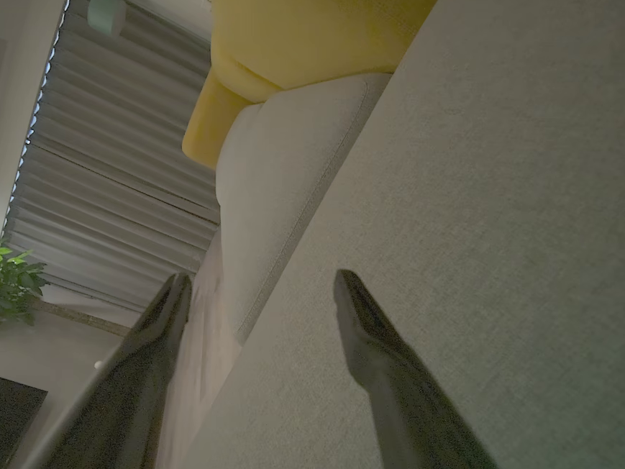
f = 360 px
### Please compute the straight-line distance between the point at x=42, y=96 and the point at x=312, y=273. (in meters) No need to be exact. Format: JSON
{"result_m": 3.8}

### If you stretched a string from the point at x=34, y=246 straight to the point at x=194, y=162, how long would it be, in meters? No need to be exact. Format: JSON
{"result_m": 1.9}

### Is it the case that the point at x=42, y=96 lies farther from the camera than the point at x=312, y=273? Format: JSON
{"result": true}

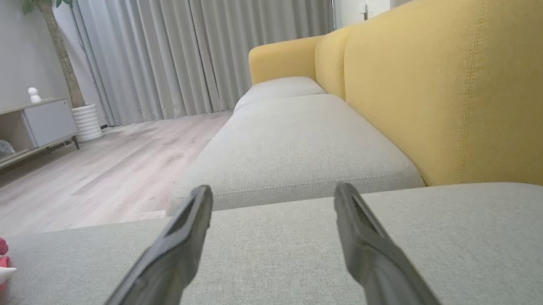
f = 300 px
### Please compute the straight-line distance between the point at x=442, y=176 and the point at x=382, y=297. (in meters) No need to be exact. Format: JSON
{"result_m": 0.6}

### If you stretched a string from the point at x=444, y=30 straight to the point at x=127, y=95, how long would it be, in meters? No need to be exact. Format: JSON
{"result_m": 3.8}

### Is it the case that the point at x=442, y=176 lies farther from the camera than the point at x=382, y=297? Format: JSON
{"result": true}

